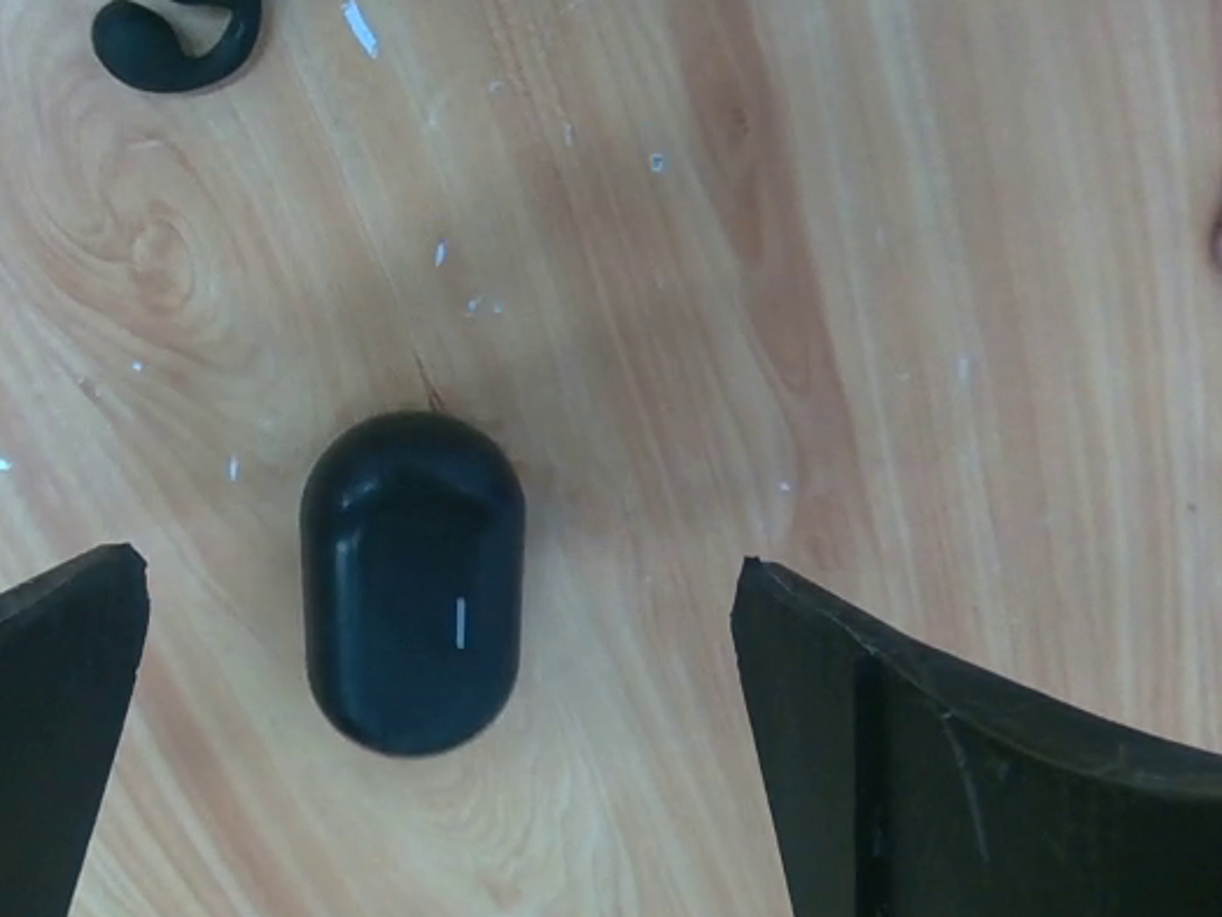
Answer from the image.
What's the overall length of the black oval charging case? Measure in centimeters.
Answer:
6.3
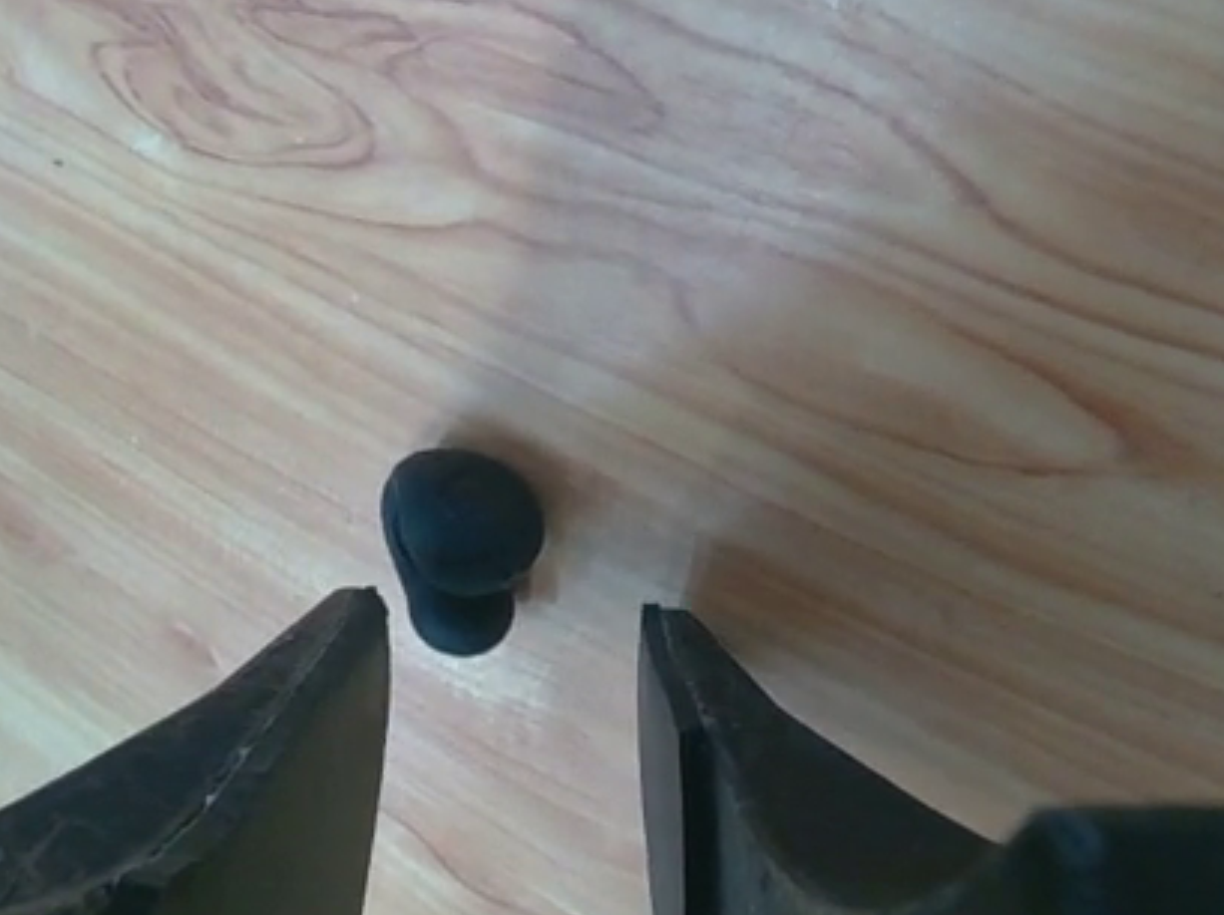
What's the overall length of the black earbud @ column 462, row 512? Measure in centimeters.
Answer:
2.6
